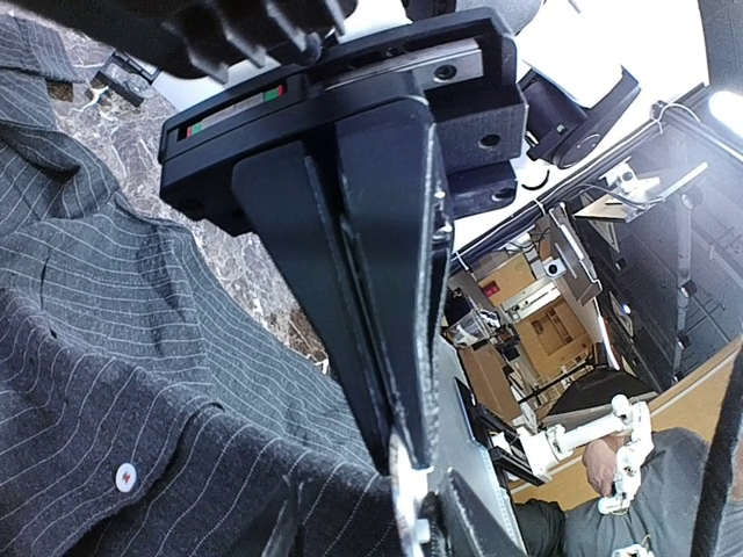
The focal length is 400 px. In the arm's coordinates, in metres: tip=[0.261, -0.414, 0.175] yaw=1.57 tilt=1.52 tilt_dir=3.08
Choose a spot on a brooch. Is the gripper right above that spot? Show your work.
Brooch: pixel (412, 506)
Spot straight below the gripper: (371, 490)
Offset right in the image: about -0.004 m
Offset up in the image: about -0.012 m
Image right, in the arm's axes = (cos(yaw), sin(yaw)) = (cos(1.57), sin(1.57)) = (0.001, 1.000)
Image up, in the arm's axes = (-sin(yaw), cos(yaw)) = (-1.000, 0.001)
Move = offset right * image right + offset up * image up = -0.004 * (0.001, 1.000) + (-0.012) * (-1.000, 0.001) = (0.012, -0.004) m
Target = tip + move = (0.261, -0.414) + (0.012, -0.004) = (0.273, -0.418) m
Distance to move = sqrt(0.012^2 + (-0.004)^2) = 0.013 m
Lined up (within 0.02 m)? 0.013 < 0.02, so yes
